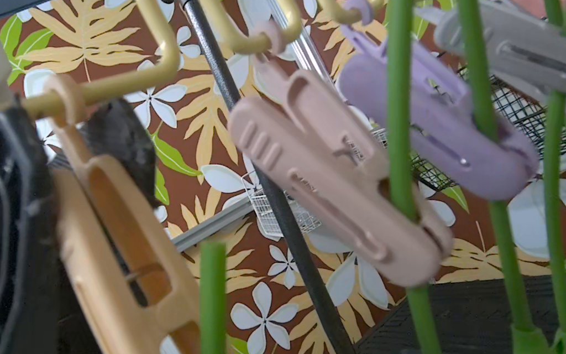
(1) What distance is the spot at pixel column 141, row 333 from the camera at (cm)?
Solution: Estimated at 6.1 centimeters.
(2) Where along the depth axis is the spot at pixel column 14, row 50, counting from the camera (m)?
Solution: Its depth is about 0.680 meters.
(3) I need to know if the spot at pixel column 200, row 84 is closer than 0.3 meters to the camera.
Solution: No.
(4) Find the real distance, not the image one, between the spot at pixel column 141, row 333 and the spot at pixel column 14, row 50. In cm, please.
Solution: About 83.6 centimeters.
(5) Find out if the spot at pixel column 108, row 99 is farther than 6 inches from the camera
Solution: No.
